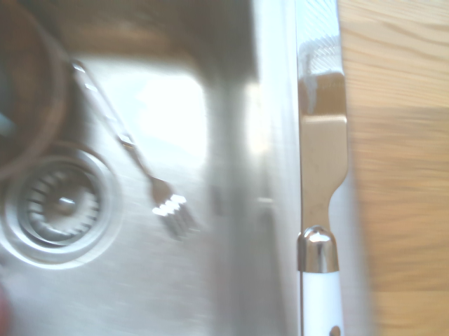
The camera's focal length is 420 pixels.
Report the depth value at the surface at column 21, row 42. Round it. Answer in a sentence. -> The depth is 40 centimetres.
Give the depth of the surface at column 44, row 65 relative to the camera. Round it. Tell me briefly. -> Roughly 40 centimetres.
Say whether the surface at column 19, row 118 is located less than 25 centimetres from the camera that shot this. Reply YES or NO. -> NO
